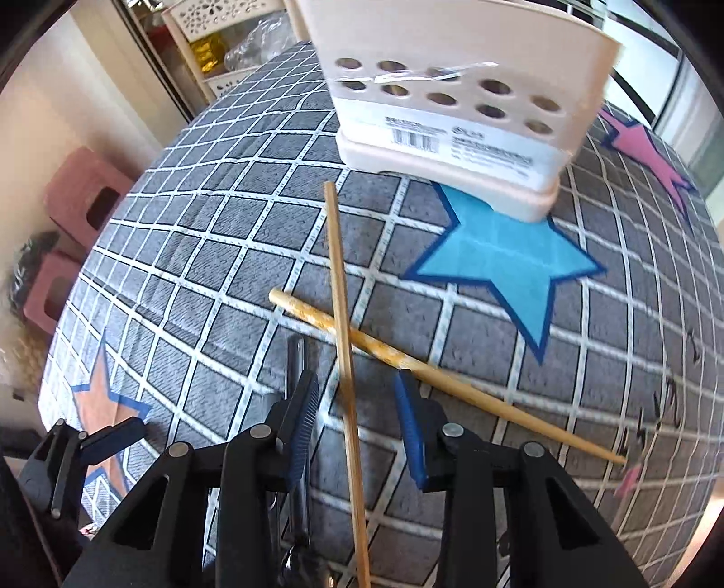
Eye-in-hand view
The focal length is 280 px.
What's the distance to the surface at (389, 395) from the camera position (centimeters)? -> 12.8
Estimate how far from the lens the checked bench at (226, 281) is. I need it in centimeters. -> 16.4
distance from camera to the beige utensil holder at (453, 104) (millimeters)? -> 102
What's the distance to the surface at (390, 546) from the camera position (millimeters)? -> 100
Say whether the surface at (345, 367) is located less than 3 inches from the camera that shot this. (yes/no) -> no
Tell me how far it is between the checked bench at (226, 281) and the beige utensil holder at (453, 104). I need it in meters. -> 0.165
